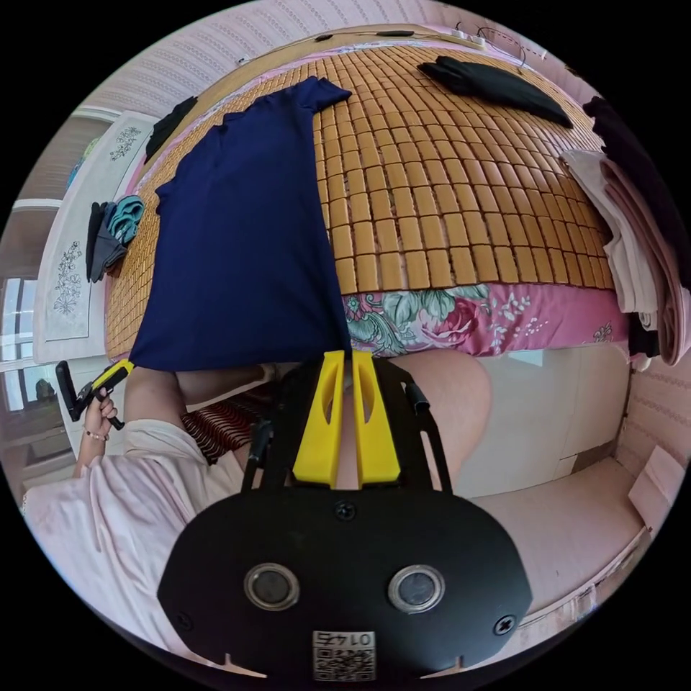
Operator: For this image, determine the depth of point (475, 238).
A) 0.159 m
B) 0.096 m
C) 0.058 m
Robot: A
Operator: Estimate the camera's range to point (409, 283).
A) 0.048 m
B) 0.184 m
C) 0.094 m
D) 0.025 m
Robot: B
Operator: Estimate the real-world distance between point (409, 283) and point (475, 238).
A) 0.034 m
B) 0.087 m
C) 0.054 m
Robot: B
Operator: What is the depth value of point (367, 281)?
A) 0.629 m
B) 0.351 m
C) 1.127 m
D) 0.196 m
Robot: D
